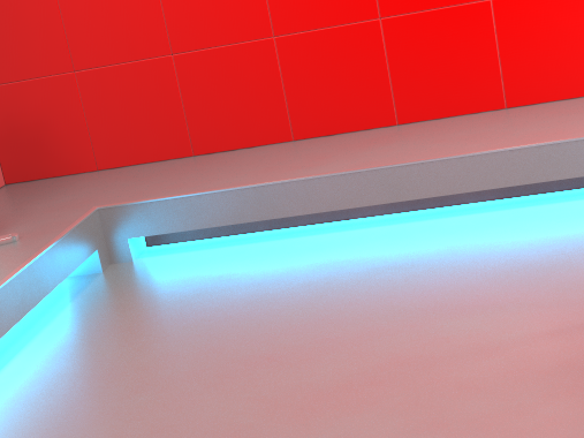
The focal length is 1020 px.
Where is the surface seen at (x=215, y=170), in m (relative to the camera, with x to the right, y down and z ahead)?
(-0.34, -0.22, 4.53)

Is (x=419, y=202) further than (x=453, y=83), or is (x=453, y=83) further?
(x=453, y=83)

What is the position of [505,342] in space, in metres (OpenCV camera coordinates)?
(0.58, 0.34, 2.80)

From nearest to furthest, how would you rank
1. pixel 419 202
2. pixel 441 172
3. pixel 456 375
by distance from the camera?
pixel 456 375
pixel 441 172
pixel 419 202

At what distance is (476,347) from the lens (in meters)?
2.81

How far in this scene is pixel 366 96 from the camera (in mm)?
4726

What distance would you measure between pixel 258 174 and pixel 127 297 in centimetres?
81

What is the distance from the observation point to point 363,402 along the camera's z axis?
8.57 ft

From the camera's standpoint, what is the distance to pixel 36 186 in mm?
4969

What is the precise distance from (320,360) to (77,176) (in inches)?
96.2

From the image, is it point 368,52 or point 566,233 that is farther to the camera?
point 368,52

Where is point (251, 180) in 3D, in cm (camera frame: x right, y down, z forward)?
(-17, -16, 419)

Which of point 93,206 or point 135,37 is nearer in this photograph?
point 93,206

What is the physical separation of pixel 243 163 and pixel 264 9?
0.73 m

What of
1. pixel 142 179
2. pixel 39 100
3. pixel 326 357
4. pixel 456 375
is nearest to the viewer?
pixel 456 375

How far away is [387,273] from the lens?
353 centimetres

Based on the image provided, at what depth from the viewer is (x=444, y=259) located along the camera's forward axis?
3560 millimetres

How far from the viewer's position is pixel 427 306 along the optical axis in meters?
3.17

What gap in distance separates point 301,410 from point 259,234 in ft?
5.72

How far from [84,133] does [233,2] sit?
992mm

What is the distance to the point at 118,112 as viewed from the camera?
195 inches

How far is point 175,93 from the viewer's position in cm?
487

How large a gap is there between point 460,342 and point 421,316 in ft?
0.85
